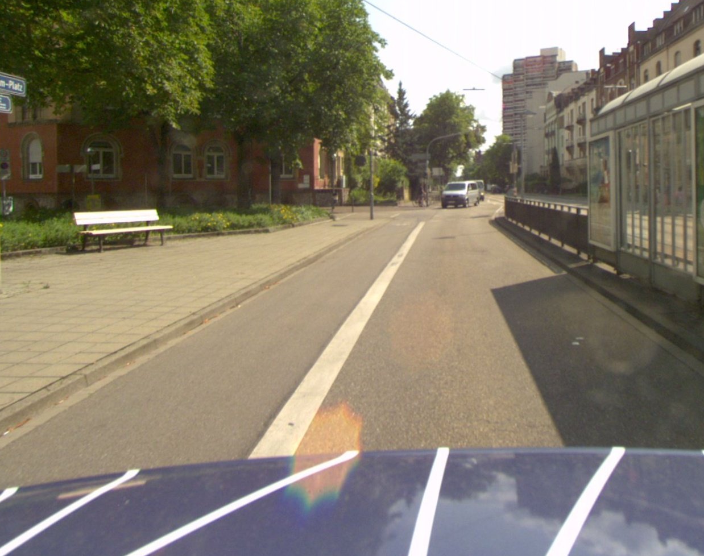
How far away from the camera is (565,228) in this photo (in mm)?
10600

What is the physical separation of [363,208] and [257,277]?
2732cm

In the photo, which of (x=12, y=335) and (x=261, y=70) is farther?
(x=261, y=70)

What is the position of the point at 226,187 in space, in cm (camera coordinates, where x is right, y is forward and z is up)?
(-809, 3610, 615)

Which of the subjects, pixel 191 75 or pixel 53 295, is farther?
pixel 191 75

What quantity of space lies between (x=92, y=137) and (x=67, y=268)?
23851 millimetres

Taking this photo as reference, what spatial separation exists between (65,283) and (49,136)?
2547 centimetres

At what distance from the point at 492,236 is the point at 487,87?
23315 millimetres

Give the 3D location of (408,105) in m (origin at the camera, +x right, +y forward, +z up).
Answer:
(6.11, 53.07, 18.32)

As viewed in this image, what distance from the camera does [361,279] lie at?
9.67m

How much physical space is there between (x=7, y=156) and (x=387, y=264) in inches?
1011

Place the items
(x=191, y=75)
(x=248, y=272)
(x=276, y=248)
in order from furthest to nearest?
1. (x=191, y=75)
2. (x=276, y=248)
3. (x=248, y=272)

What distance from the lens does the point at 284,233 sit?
698 inches

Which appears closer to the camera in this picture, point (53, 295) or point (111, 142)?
point (53, 295)

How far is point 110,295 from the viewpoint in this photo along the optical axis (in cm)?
859

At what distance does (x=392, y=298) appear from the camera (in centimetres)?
799

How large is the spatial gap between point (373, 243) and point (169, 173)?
22528mm

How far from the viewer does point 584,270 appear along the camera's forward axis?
28.4ft

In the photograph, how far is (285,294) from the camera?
8.90m

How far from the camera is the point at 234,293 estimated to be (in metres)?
8.65

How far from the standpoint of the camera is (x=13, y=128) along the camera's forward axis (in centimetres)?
3241

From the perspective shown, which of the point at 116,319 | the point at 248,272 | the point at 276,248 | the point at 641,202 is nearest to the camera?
the point at 641,202

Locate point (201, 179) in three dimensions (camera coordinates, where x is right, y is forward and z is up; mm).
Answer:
(-9484, 35405, 6527)
